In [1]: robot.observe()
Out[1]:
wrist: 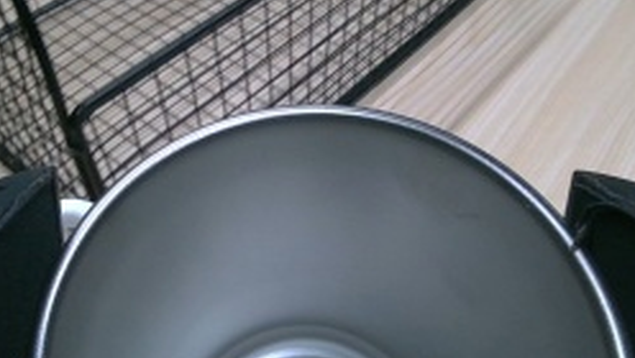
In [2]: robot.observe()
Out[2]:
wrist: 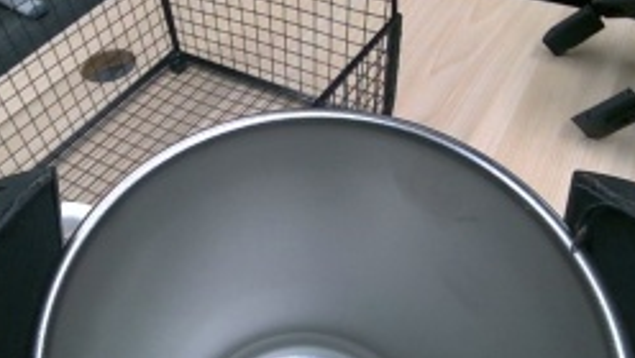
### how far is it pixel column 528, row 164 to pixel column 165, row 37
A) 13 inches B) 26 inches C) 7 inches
A)

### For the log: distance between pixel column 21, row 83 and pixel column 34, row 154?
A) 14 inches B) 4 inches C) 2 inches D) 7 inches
B)

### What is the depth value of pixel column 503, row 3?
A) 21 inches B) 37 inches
A)

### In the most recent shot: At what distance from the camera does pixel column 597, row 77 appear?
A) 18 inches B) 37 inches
A)

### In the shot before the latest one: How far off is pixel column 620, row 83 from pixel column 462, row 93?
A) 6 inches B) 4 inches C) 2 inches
B)

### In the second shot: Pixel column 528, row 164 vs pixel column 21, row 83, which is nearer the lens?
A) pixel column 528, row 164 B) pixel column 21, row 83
A)

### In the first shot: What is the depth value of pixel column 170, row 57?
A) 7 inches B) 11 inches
A)

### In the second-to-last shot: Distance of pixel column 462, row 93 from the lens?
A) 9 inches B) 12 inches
B)

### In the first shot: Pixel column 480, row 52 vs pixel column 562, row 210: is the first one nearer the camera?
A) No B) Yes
A)

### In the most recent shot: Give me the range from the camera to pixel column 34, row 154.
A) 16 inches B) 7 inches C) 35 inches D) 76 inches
A)

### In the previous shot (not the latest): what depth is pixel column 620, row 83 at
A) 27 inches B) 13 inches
B)

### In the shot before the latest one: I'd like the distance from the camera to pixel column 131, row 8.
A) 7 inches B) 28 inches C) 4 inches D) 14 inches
D)

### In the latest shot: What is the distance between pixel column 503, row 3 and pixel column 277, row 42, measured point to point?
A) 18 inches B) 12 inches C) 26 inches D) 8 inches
D)

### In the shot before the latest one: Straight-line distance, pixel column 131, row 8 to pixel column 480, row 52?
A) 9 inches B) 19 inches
A)

